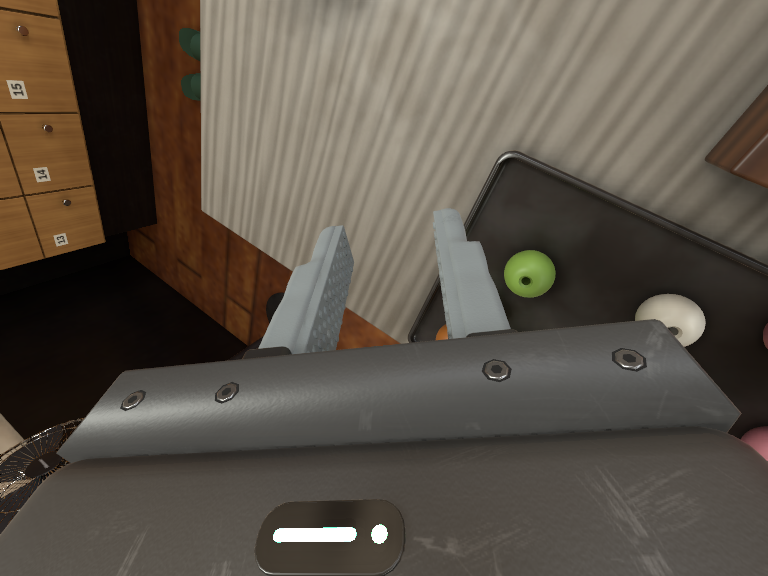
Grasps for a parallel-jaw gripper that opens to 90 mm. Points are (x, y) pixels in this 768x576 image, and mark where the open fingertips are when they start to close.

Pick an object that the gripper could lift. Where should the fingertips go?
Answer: [[495, 254], [572, 280]]

